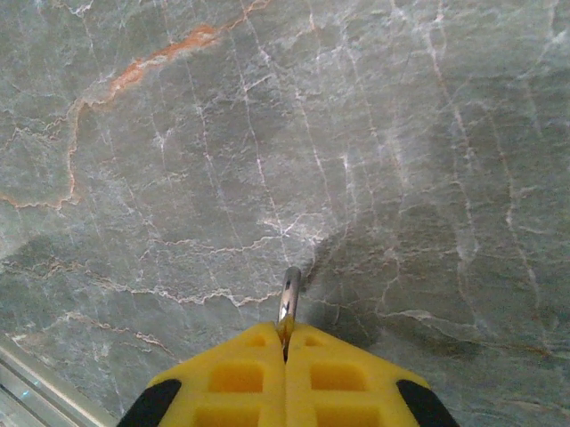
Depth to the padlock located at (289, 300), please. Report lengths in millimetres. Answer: About 97 mm.
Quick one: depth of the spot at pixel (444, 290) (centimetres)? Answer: Estimated at 8.6 cm.
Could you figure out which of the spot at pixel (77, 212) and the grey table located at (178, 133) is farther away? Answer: The spot at pixel (77, 212) is further.
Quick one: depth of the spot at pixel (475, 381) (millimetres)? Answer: I'd say 88 mm.
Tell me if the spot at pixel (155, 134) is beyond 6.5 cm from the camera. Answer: Yes
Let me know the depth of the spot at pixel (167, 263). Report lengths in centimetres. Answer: Its depth is about 13.6 cm.
